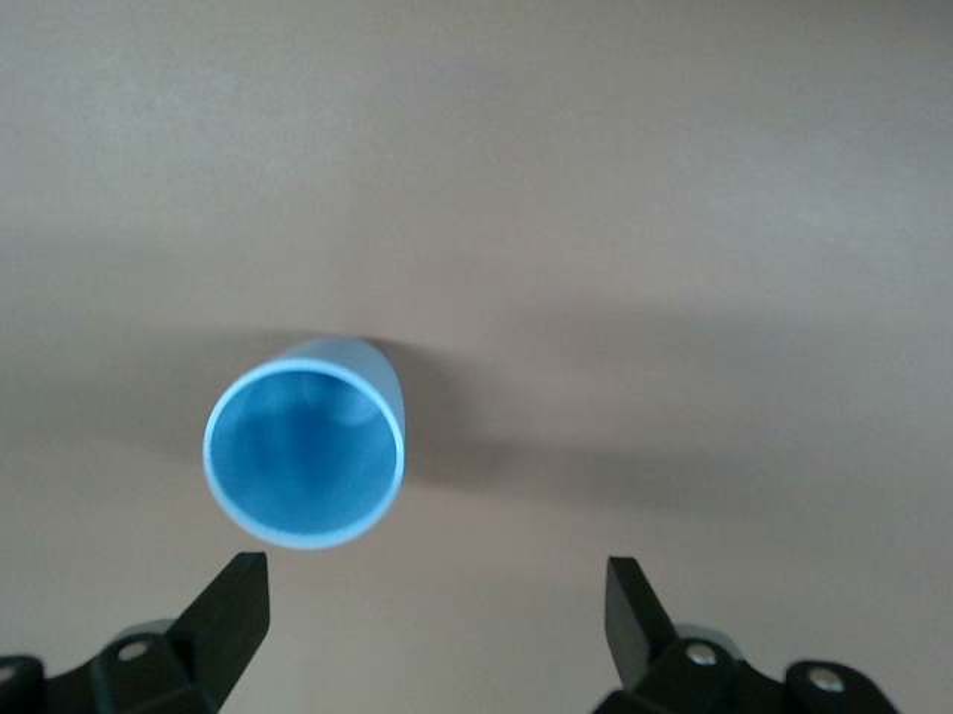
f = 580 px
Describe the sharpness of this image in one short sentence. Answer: The image is somewhat soft and slightly grainy.
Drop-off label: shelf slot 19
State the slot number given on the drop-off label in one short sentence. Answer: The drop-off label gives shelf slot 19.
how far ahead of the gripper tips is the cup located at 306,444 along its axis
A rough figure will do. Reply in plain English. Answer: 139 mm in the pointing direction.
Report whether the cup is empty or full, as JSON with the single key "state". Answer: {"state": "empty"}
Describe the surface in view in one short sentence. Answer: It is a plain, smooth, greyish-beige surface.
